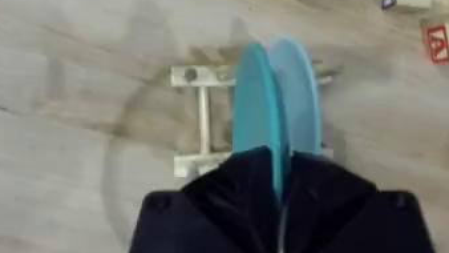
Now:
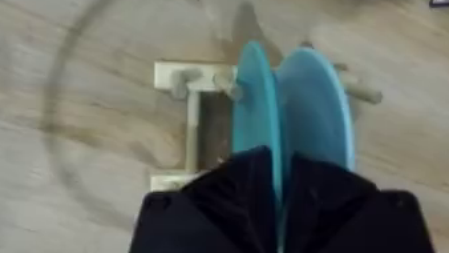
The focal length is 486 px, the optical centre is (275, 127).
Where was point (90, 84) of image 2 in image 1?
[123, 90]
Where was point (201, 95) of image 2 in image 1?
[209, 89]
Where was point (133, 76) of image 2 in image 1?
[156, 81]
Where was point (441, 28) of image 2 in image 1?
[395, 26]
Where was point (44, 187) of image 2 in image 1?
[91, 174]
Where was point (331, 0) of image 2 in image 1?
[303, 11]
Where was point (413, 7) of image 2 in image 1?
[369, 11]
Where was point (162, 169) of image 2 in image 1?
[183, 154]
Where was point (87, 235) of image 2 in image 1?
[126, 212]
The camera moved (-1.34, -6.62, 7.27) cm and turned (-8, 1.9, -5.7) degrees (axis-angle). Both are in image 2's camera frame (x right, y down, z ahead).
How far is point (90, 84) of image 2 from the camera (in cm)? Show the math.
In image 1: (123, 90)
Lens distortion: small
Corrected for the turn = (123, 90) rotated by (8, -1.9, 5.7) degrees = (109, 3)
Shift in y = 3 - 84 = -81 px
Pixels from centre = 3 - 127 = -124 px
Depth = (focal length * move down - pixels from centre * move ahead) / shift = (486 * (-6.62) - (-124) * 7.27) / (-81) = (-3217.32 - (-901.48)) / (-81) = -2315.84 / (-81) = 28.6 cm
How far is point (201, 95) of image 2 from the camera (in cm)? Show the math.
In image 1: (209, 89)
Lens distortion: small
Corrected for the turn = (209, 89) rotated by (8, -1.9, 5.7) degrees = (199, 12)
Shift in y = 12 - 95 = -83 px
Pixels from centre = 12 - 127 = -115 px
Depth = (focal length * move down - pixels from centre * move ahead) / shift = (486 * (-6.62) - (-115) * 7.27) / (-83) = (-3217.32 - (-836.05)) / (-83) = -2381.27 / (-83) = 28.7 cm
